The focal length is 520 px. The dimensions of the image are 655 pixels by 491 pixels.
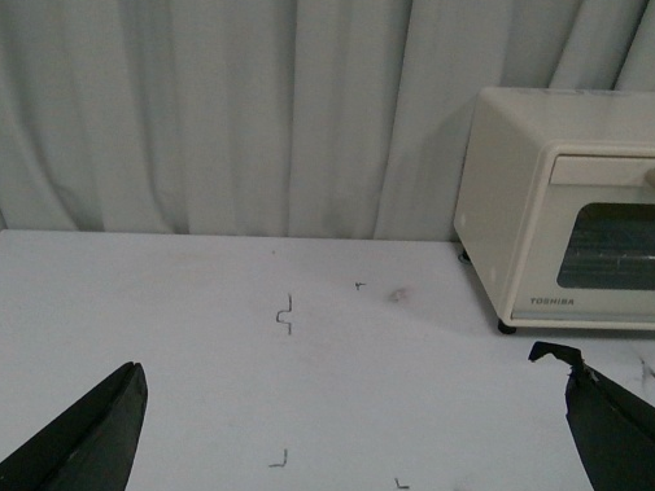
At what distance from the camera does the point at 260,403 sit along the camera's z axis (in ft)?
1.394

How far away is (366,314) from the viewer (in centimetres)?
54.0

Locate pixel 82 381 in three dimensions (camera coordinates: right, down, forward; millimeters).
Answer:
(-213, 118, 435)

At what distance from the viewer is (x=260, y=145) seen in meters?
0.604

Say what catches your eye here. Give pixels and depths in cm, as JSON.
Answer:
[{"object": "oven", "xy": [592, 216], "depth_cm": 44.1}]

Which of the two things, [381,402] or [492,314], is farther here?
[492,314]

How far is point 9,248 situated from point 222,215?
270mm

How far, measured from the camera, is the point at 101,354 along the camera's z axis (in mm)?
468

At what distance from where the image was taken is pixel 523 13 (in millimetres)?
545

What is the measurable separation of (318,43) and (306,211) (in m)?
0.200

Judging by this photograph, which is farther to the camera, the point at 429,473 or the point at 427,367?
the point at 427,367

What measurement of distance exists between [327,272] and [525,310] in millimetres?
222

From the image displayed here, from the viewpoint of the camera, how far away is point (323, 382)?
1.476ft

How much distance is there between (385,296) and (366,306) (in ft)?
0.101

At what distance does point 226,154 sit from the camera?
608 millimetres

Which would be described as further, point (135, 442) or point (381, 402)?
point (381, 402)

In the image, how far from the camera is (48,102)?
1.880ft

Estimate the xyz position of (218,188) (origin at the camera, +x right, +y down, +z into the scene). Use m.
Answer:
(-0.133, -0.070, 0.630)
